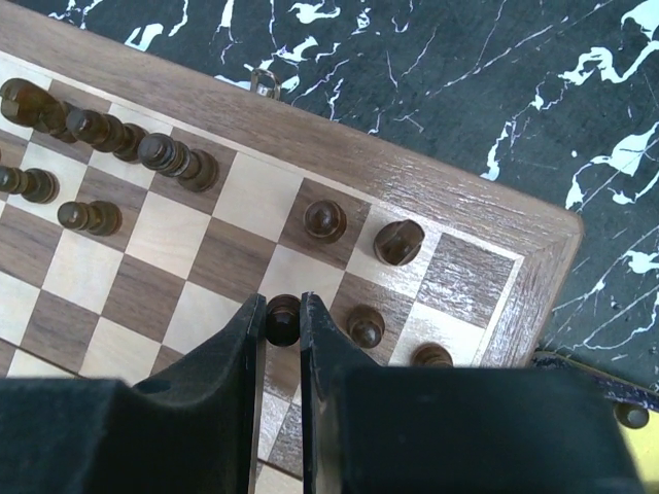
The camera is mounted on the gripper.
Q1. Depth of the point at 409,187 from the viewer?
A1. approximately 18.5 centimeters

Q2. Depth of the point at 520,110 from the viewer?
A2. approximately 20.7 centimeters

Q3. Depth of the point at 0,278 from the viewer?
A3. approximately 19.3 centimeters

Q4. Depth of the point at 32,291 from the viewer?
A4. approximately 19.2 centimeters

